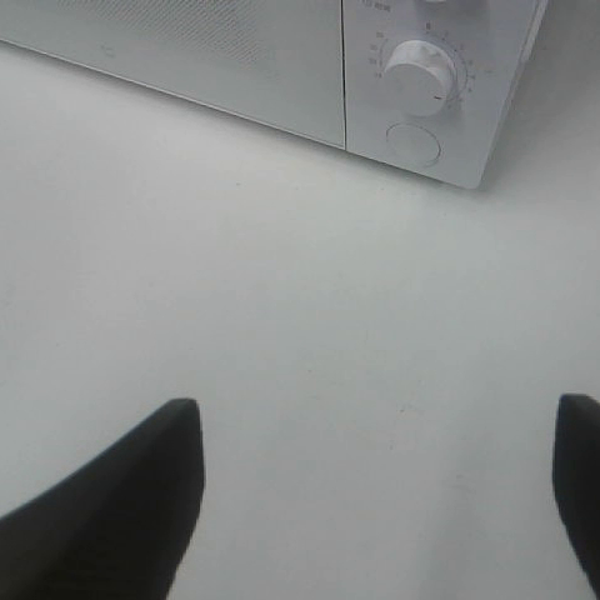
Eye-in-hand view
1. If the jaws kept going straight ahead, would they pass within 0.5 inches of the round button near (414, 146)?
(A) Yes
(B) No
B
